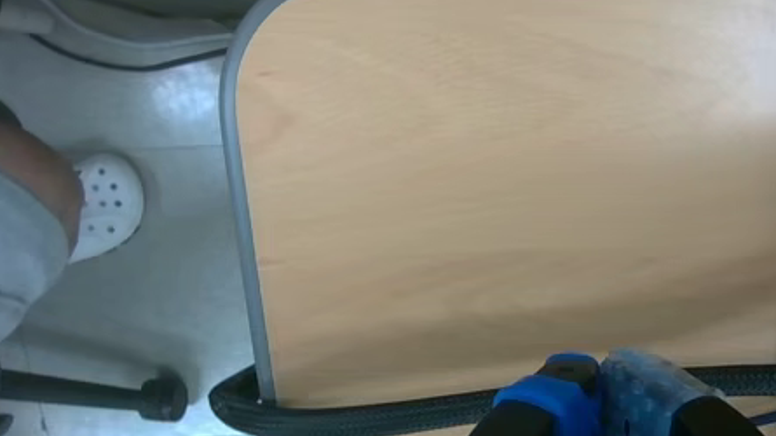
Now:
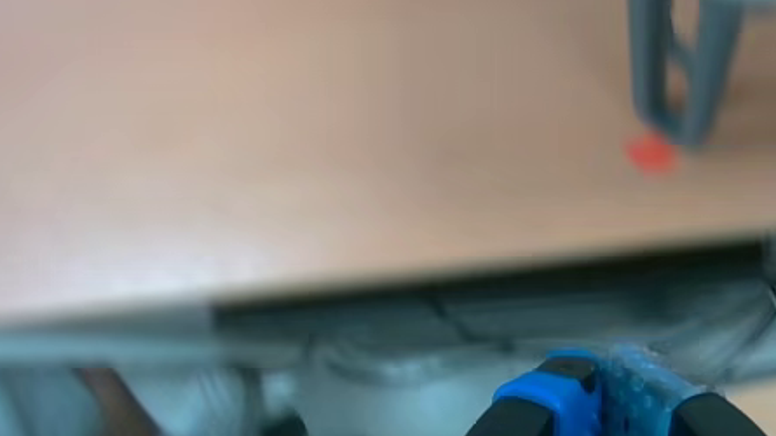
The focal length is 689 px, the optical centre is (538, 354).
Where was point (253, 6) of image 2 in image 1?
out of view
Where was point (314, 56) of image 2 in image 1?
out of view
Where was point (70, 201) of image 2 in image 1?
out of view
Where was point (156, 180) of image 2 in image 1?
out of view
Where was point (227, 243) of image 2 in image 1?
out of view
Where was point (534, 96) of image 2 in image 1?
out of view
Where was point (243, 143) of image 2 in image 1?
out of view
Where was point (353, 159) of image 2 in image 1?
out of view
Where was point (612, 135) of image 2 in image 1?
out of view
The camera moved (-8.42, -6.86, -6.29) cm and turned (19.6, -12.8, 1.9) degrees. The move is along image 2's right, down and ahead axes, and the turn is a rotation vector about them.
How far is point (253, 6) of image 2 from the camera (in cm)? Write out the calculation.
Match in image 1: out of view, so can't triangulate
Estimated depth: about 41.3 cm
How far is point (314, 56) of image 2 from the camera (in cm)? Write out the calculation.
Match in image 1: out of view, so can't triangulate
Estimated depth: about 40.2 cm
